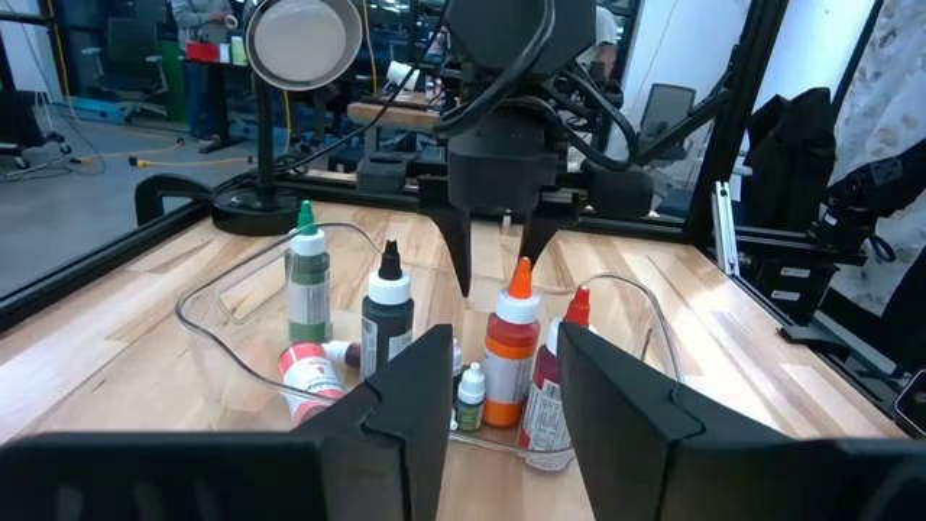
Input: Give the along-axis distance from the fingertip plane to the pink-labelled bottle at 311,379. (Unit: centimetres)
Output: Approx. 16.0 cm.
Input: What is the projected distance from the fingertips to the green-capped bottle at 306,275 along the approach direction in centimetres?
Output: Approx. 24.4 cm.
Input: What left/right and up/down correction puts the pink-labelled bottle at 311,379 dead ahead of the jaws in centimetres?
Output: 11.0 cm to the left; 11.6 cm down.
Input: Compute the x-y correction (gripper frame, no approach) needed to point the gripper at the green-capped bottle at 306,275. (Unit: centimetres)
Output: 13.7 cm to the left; 7.7 cm down.
